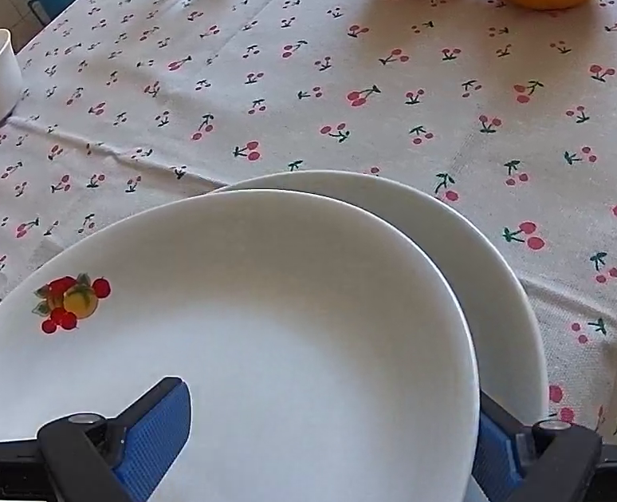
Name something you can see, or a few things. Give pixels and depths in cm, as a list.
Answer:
- bench (421, 92): 29.7 cm

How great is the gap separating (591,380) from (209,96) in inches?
10.50

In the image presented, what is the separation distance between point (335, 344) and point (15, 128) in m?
0.371

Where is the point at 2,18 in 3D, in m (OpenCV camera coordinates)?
(-1.004, -0.760, 1.657)

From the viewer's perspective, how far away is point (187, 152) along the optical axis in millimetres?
327

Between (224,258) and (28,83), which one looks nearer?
(224,258)

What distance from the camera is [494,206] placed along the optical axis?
0.240 meters

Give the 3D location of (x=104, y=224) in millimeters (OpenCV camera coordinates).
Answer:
(-111, -14, 310)

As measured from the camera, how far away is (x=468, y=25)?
32.1 cm

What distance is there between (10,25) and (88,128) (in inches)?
66.41

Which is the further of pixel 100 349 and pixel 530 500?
pixel 100 349

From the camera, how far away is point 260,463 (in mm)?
161

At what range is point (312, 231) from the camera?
174 mm

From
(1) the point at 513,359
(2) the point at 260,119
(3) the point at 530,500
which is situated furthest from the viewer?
(2) the point at 260,119

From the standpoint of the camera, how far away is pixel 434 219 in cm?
18.3

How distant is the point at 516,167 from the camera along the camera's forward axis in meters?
0.248

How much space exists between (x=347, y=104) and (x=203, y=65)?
0.125 metres

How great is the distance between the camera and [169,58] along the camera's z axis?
1.312 ft
